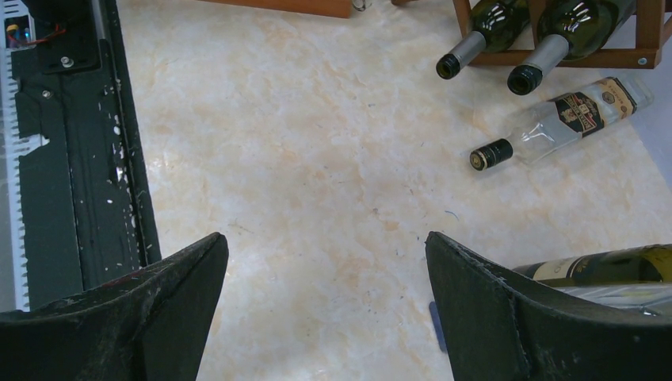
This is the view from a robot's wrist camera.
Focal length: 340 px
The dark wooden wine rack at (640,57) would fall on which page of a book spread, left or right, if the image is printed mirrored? left
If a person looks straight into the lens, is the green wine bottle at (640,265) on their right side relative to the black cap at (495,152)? no
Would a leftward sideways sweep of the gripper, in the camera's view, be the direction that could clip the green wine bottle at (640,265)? no
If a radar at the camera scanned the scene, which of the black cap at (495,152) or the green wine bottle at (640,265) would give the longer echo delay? the black cap
